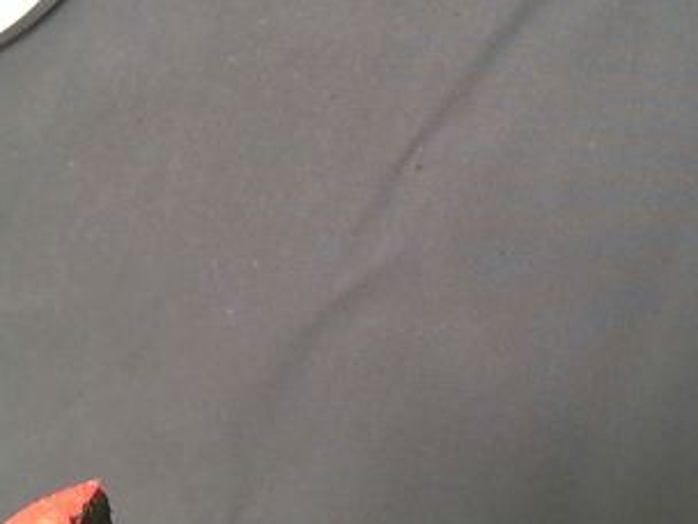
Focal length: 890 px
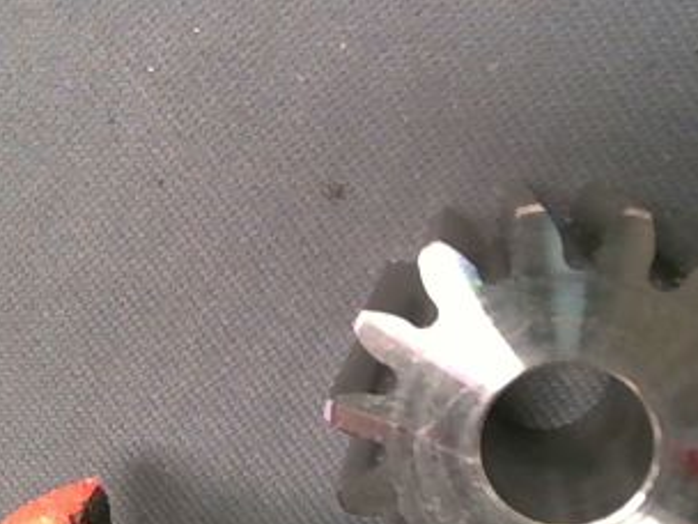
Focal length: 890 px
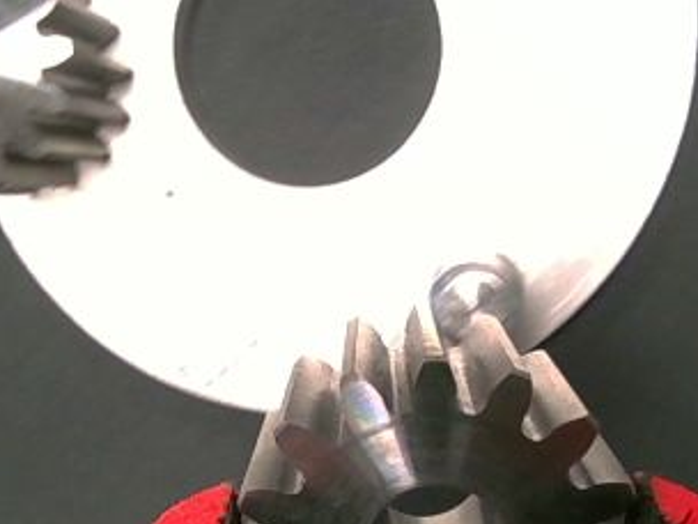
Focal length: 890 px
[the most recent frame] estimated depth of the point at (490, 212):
157mm
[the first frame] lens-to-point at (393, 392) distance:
230mm
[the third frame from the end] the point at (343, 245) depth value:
228mm
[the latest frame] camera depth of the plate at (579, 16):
153mm
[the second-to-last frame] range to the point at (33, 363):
107mm
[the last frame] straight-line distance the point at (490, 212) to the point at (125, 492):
92mm
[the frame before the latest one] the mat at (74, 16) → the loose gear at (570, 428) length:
71mm
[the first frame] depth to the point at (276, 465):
236mm
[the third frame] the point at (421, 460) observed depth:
87mm
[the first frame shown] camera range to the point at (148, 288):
236mm
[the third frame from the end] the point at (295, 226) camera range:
229mm
